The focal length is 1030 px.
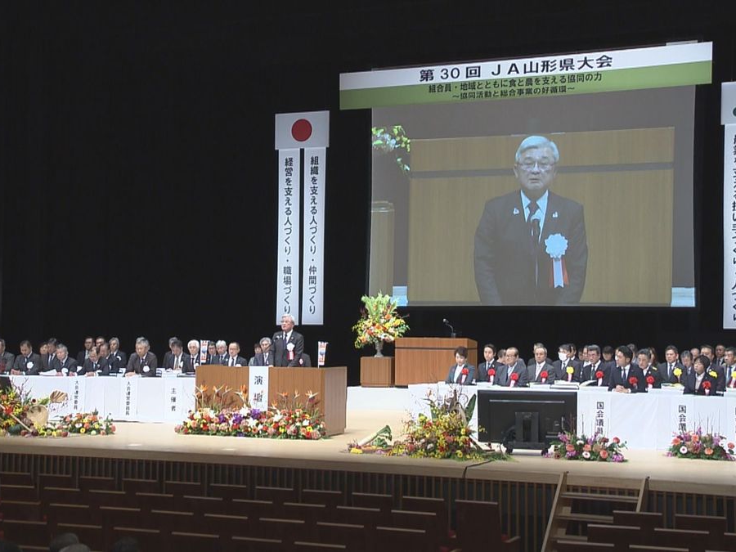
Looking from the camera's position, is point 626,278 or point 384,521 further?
point 626,278

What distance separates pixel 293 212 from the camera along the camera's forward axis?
15.6 metres

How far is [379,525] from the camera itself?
5270mm

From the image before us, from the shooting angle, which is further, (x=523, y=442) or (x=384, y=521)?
(x=523, y=442)

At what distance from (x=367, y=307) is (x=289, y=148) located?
285 cm

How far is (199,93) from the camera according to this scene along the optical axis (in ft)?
53.6

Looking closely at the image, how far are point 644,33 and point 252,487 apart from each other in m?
8.99

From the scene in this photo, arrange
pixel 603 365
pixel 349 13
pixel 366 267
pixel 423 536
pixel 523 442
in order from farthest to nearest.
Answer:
pixel 366 267, pixel 349 13, pixel 603 365, pixel 523 442, pixel 423 536

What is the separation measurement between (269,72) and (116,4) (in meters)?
4.16

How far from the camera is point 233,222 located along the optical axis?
16632mm

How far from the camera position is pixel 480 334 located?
1550 centimetres

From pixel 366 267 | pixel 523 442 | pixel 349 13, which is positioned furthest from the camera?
pixel 366 267

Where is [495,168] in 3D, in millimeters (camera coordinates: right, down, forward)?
(1793, -1501, 14492)

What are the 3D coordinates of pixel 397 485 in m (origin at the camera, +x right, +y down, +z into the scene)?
(0.22, 1.60, 7.93)

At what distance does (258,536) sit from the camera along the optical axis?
16.0ft

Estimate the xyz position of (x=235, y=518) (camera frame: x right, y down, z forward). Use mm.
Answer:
(-641, 1172, 4986)

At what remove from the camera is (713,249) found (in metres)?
13.9

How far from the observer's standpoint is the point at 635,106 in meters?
14.0

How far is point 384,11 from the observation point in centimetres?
1318

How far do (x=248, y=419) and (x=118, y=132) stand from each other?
740cm

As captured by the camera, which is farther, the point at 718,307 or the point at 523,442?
the point at 718,307

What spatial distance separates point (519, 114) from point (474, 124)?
652 mm

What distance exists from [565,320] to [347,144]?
4.28m
